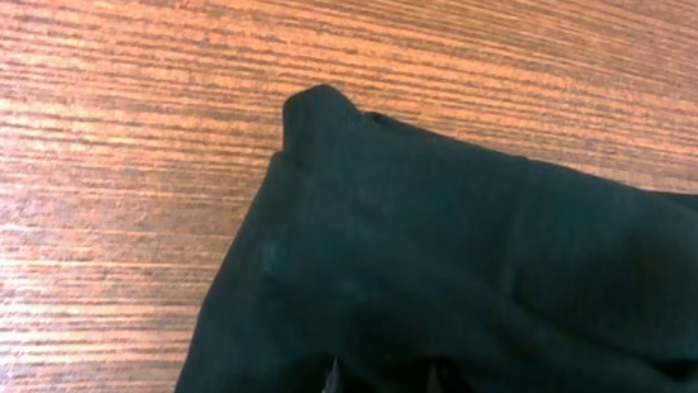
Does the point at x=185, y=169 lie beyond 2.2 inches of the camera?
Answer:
yes
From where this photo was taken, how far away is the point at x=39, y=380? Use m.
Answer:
0.094 meters
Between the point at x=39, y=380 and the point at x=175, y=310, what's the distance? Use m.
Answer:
0.026 meters
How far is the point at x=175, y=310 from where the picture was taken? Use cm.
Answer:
10.2 centimeters
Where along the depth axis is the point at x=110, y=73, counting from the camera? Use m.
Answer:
0.111 meters
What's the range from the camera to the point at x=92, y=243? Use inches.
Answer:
4.0 inches
